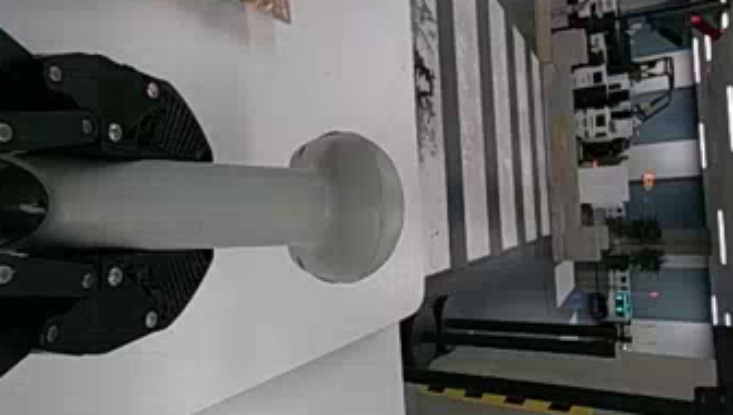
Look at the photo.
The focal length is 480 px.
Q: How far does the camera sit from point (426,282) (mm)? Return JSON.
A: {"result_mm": 2585}
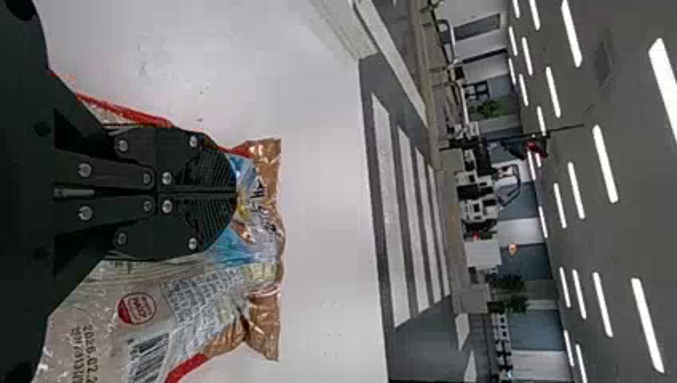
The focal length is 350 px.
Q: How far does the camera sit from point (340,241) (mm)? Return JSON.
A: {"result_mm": 472}
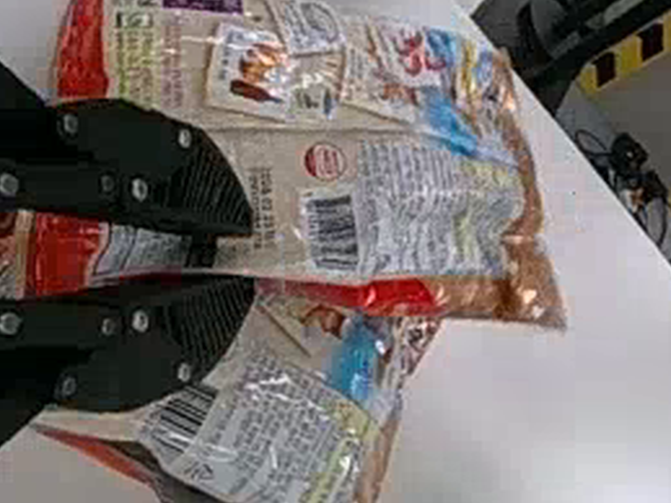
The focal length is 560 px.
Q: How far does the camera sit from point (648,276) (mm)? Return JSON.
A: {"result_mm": 566}
